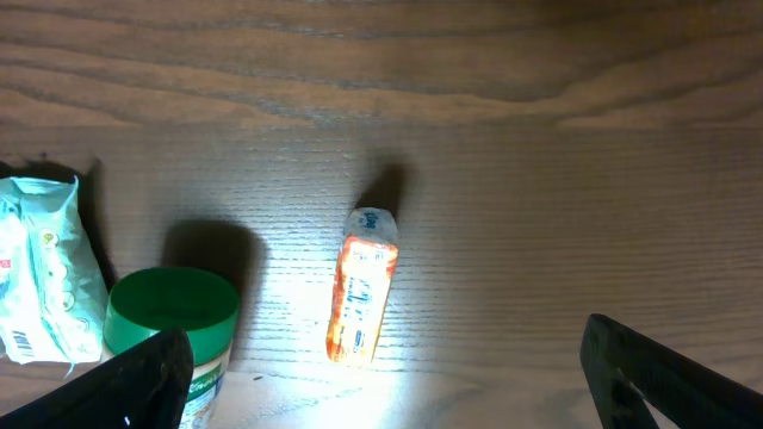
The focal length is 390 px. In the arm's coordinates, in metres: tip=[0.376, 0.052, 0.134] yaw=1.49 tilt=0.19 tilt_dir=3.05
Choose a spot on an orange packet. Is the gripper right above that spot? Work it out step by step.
Orange packet: pixel (366, 262)
Going straight down, the gripper lands at: (378, 238)
Error right in the image ≈ -0.006 m
Error up in the image ≈ -0.011 m
Image right, in the arm's axes = (cos(yaw), sin(yaw)) = (cos(1.49), sin(1.49)) = (0.081, 0.997)
Image up, in the arm's axes = (-sin(yaw), cos(yaw)) = (-0.997, 0.081)
Move = error right × image right + error up × image up = -0.006 × (0.081, 0.997) + (-0.011) × (-0.997, 0.081) = (0.010, -0.007) m
Target = tip + move = (0.376, 0.052) + (0.010, -0.007) = (0.386, 0.045) m
Length of the move = √(0.010² + (-0.007)²) = 0.012 m
Lined up (within 0.02 m)? 0.012 < 0.02, so yes
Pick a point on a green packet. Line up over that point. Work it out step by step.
Green packet: pixel (51, 279)
Going straight down, the gripper lands at: (378, 238)
Error right in the image ≈ -0.185 m
Error up in the image ≈ -0.032 m
Image right, in the arm's axes = (cos(yaw), sin(yaw)) = (cos(1.49), sin(1.49)) = (0.081, 0.997)
Image up, in the arm's axes = (-sin(yaw), cos(yaw)) = (-0.997, 0.081)
Move = error right × image right + error up × image up = -0.185 × (0.081, 0.997) + (-0.032) × (-0.997, 0.081) = (0.017, -0.187) m
Target = tip + move = (0.376, 0.052) + (0.017, -0.187) = (0.393, -0.135) m
Length of the move = √(0.017² + (-0.187)²) = 0.188 m
Already lined up (within 0.02 m)? 0.188 ≥ 0.02, so no
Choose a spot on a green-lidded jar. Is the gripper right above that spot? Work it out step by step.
Green-lidded jar: pixel (162, 298)
Going straight down, the gripper lands at: (378, 238)
Error right in the image ≈ -0.116 m
Error up in the image ≈ -0.038 m
Image right, in the arm's axes = (cos(yaw), sin(yaw)) = (cos(1.49), sin(1.49)) = (0.081, 0.997)
Image up, in the arm's axes = (-sin(yaw), cos(yaw)) = (-0.997, 0.081)
Move = error right × image right + error up × image up = -0.116 × (0.081, 0.997) + (-0.038) × (-0.997, 0.081) = (0.028, -0.119) m
Target = tip + move = (0.376, 0.052) + (0.028, -0.119) = (0.404, -0.067) m
Length of the move = √(0.028² + (-0.119)²) = 0.122 m
Lined up (within 0.02 m)? 0.122 ≥ 0.02, so no
